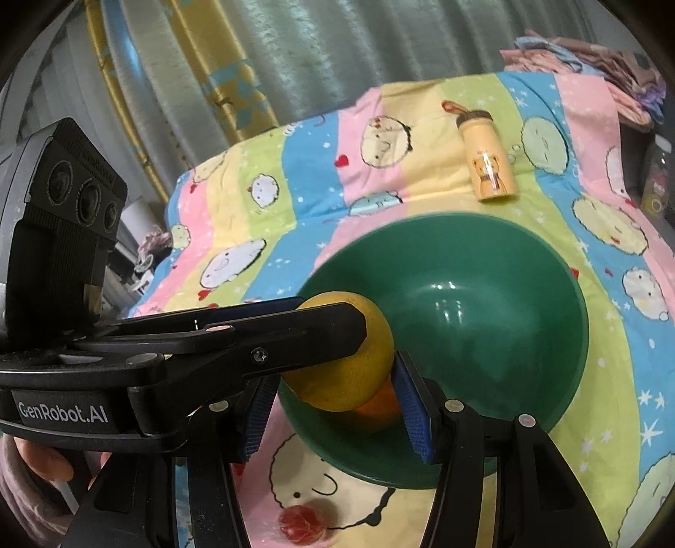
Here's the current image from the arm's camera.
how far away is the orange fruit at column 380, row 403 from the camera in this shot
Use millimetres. 144
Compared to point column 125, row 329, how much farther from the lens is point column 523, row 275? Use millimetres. 76
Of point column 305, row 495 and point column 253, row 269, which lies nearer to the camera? point column 305, row 495
